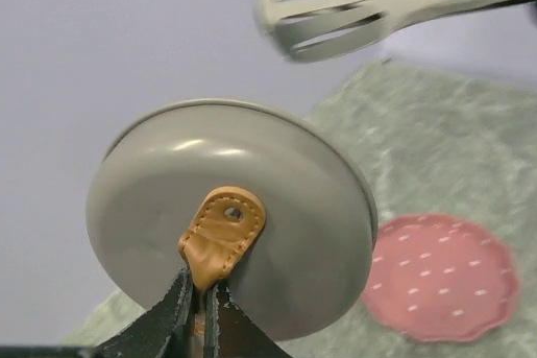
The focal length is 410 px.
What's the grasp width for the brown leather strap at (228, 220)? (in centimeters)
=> roughly 1.9 centimeters
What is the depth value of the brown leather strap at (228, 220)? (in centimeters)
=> roughly 12.5 centimeters
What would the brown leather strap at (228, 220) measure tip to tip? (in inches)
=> roughly 1.2 inches
